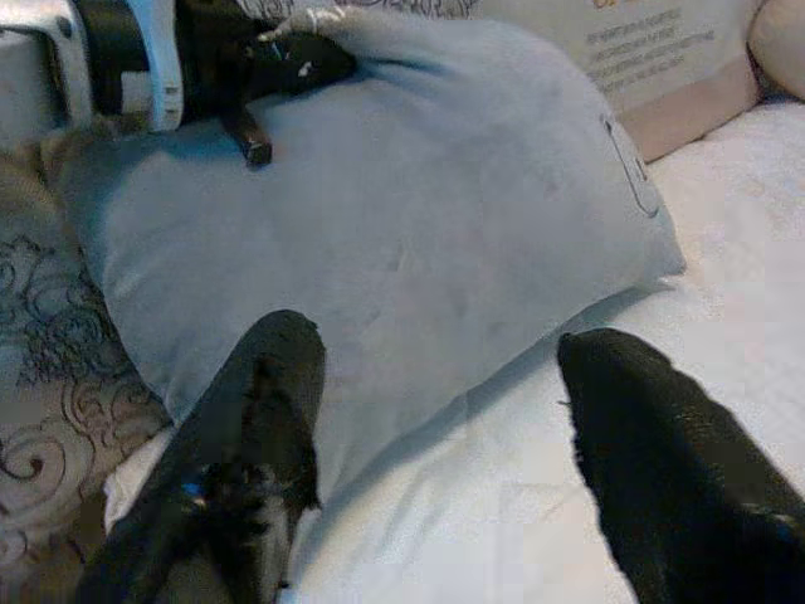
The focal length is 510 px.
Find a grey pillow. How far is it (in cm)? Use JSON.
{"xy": [454, 198], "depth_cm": 30.4}
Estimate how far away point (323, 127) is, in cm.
28.3
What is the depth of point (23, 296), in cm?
29.3
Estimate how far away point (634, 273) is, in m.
0.39
